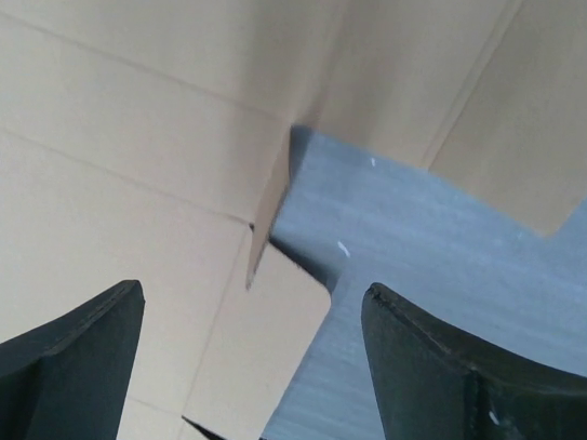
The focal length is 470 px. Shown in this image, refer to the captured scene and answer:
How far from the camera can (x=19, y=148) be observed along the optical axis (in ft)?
0.821

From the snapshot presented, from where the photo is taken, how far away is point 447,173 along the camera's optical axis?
0.221 metres

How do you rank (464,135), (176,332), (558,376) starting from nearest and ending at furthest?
(558,376)
(464,135)
(176,332)

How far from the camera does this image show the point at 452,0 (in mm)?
188

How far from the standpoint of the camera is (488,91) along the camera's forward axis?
202 millimetres

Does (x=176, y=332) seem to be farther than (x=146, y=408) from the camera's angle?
No

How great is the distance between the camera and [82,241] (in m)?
0.275

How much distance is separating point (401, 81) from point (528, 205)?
0.250ft

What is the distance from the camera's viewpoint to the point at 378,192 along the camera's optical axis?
0.231 metres

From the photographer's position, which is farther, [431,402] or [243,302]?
[243,302]

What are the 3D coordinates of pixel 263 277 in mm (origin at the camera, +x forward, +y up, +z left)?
(265, -33, 18)

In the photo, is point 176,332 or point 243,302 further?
point 176,332

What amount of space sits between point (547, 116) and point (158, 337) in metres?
0.252

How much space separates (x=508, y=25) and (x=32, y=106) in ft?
0.740

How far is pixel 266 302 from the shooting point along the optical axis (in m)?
0.272

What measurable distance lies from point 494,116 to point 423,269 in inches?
3.28

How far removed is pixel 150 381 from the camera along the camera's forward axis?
12.88 inches

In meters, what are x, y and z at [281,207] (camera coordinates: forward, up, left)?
(0.243, 0.007, 0.007)

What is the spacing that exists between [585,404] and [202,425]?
0.335 meters

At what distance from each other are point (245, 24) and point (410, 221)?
12.0 cm

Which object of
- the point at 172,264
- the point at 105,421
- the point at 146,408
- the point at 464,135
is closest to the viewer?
the point at 105,421

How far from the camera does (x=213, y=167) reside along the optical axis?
238mm

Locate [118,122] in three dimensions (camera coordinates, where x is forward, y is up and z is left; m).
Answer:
(0.234, 0.050, 0.090)
